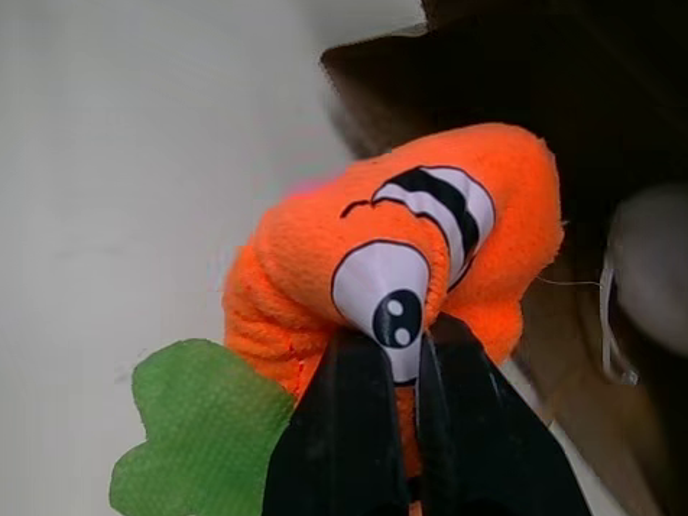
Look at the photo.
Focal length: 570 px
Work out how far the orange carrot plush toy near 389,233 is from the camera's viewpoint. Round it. 9 centimetres
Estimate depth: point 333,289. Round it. 9 centimetres
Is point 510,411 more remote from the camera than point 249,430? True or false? false
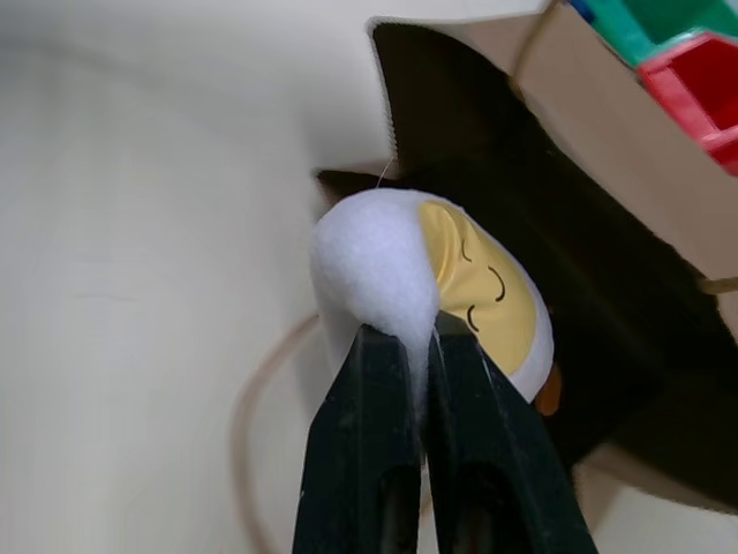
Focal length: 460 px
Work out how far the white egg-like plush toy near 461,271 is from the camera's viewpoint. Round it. 11 centimetres
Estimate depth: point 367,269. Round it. 9 centimetres
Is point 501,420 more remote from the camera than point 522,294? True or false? false
